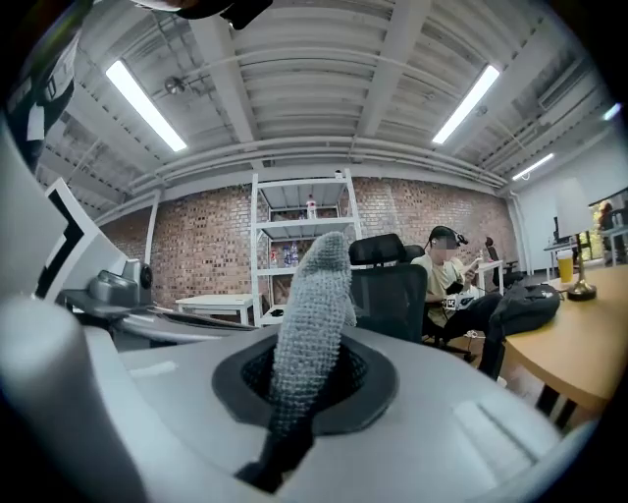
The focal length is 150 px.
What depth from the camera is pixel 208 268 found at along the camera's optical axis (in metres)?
1.822

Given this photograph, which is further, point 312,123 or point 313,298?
point 312,123

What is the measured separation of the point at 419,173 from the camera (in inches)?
87.43

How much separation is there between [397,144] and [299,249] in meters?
2.048

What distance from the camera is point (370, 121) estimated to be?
143.8 centimetres

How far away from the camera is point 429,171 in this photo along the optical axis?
7.379 ft

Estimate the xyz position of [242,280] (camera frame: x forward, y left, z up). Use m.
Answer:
(1.815, 0.891, -0.426)

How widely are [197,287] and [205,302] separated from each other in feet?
2.487

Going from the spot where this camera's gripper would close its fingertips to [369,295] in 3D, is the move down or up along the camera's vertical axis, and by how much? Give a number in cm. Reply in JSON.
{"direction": "down", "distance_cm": 20.8}

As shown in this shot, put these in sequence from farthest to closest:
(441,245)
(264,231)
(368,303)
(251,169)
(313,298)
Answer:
1. (251,169)
2. (264,231)
3. (441,245)
4. (368,303)
5. (313,298)

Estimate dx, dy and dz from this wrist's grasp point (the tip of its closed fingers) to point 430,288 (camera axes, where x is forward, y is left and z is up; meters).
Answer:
(0.830, -0.921, -0.257)

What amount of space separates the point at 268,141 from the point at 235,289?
1934 millimetres

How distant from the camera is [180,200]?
6.453 feet

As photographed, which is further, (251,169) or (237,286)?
(251,169)

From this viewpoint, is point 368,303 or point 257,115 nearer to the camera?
point 368,303

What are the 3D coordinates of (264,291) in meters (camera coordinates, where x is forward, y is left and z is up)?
(1.799, 0.593, -0.552)

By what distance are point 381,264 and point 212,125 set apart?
8.468 ft

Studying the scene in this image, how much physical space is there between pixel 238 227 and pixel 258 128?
1.454 metres

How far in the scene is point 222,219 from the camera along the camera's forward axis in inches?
76.36

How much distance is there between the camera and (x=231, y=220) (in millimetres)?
1942

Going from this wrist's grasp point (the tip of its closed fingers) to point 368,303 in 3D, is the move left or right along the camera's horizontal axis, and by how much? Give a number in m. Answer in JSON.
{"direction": "right", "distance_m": 0.318}

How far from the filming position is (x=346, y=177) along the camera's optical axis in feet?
4.628

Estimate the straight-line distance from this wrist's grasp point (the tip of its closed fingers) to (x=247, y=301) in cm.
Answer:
142.9

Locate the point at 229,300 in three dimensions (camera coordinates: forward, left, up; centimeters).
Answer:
(135.7, 83.7, -53.4)

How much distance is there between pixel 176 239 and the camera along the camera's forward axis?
73.72 inches

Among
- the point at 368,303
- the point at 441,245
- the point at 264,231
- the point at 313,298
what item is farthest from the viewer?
the point at 264,231

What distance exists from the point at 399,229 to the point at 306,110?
2123mm
